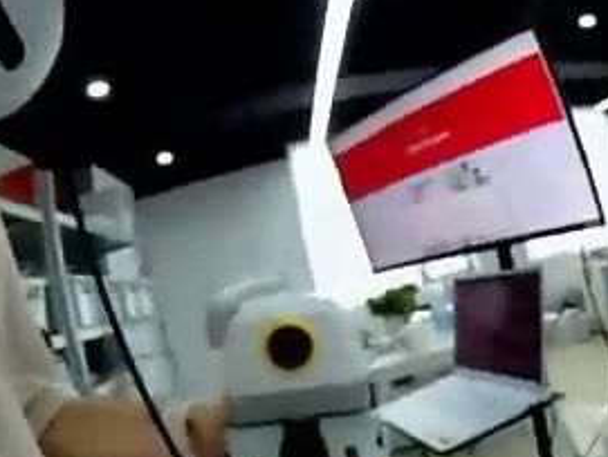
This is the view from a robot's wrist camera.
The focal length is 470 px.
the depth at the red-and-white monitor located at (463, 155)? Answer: 85.2 cm.
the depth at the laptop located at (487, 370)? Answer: 94.3 cm.
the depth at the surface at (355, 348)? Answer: 22.9 cm.
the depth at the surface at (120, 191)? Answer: 314.4 cm.
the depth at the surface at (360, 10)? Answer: 301.7 cm.
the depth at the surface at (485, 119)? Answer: 78.9 cm.
